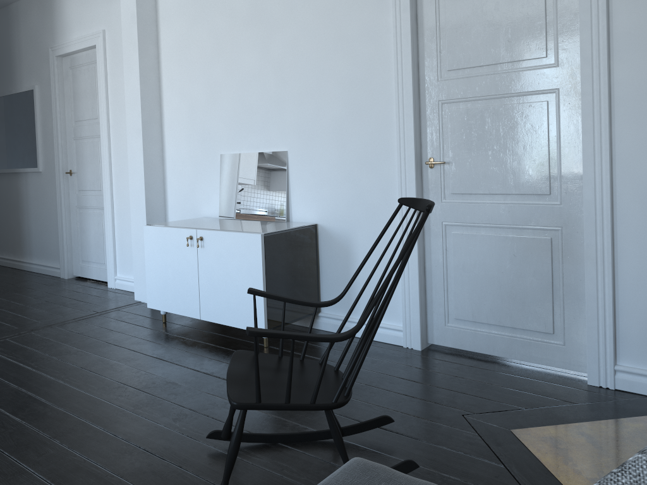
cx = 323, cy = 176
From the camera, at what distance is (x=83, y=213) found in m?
5.78

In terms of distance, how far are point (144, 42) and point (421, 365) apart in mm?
3397

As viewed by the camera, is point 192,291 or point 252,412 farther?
point 192,291

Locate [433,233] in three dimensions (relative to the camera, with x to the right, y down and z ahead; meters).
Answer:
(0.66, 0.34, 3.34)

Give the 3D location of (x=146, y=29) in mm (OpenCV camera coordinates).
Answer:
(-1499, -1243, 4707)

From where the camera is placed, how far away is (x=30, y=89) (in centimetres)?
619

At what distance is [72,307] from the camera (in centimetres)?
468

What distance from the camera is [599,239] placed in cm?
271

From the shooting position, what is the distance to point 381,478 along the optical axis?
1.18m

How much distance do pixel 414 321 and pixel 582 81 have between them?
1.65 m

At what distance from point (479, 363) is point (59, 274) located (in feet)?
15.5

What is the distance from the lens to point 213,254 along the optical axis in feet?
12.0

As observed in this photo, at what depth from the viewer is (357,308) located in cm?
365

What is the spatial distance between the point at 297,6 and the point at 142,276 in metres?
2.62

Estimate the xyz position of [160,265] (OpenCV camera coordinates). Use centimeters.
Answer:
(-117, 64, 400)

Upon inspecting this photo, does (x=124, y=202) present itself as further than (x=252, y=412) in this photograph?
Yes

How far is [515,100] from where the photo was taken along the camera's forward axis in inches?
119

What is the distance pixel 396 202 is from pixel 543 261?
0.91m

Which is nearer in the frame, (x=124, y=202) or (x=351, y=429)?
(x=351, y=429)

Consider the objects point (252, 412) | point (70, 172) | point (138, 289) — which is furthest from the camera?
point (70, 172)

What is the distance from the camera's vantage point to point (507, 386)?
2.79 meters

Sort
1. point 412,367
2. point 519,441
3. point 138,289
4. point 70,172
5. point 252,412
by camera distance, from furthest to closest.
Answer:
point 70,172 > point 138,289 > point 412,367 > point 252,412 > point 519,441

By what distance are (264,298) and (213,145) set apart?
152 centimetres
